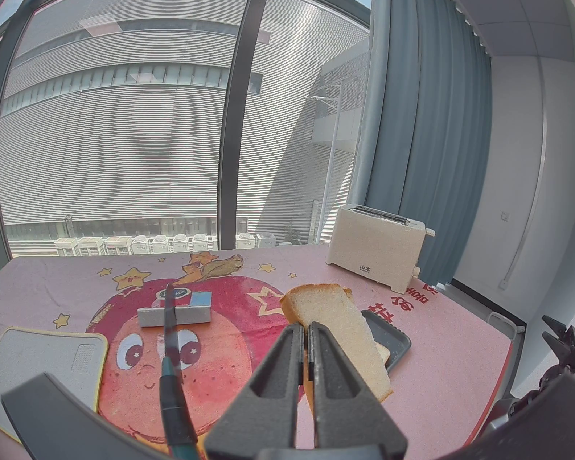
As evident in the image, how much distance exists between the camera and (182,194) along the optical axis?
739mm

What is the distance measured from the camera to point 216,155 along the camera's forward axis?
0.729m

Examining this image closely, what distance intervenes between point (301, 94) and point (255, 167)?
1.304 ft

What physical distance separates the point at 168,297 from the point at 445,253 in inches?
83.08

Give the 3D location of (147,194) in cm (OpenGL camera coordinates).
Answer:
(-58.3, 14.7, -68.5)

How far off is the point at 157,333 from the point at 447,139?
5.496 ft

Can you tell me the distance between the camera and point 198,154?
70.6 cm

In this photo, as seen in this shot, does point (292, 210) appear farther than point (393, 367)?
Yes

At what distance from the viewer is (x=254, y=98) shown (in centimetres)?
68.7

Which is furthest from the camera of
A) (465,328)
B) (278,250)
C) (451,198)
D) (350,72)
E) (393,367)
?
(451,198)

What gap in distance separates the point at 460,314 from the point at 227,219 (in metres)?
0.834

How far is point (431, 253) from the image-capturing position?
137.3 centimetres

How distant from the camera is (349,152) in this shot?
91.8 cm

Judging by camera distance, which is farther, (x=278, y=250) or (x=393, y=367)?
(x=278, y=250)

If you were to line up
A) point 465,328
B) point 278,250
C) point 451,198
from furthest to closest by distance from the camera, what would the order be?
point 451,198 > point 278,250 > point 465,328

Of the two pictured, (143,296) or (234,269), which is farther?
(234,269)

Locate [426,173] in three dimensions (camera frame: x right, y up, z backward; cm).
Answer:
(85.5, 35.5, -97.4)

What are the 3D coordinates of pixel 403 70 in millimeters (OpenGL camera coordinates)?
(525, 746, -617)

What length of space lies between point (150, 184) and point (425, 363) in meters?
0.989

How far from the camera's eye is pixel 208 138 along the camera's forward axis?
695mm

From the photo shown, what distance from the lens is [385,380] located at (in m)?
0.077

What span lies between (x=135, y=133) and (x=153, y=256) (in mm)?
533

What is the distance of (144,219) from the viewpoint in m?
0.713
